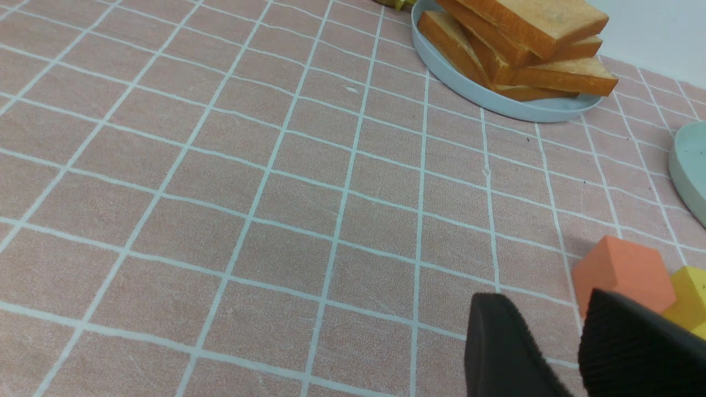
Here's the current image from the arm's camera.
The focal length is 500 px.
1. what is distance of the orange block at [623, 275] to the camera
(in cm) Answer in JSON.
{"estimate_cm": 26.0}
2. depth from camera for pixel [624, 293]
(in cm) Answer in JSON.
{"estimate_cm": 25.9}
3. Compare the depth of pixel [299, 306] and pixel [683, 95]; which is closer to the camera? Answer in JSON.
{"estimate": "pixel [299, 306]"}
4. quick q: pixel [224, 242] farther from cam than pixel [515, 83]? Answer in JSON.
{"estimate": false}
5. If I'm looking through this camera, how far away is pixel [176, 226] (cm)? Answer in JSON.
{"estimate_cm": 24.9}
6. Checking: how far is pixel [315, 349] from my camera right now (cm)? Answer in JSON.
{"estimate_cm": 22.5}
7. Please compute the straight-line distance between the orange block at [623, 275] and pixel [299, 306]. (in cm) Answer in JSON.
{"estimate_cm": 16.7}
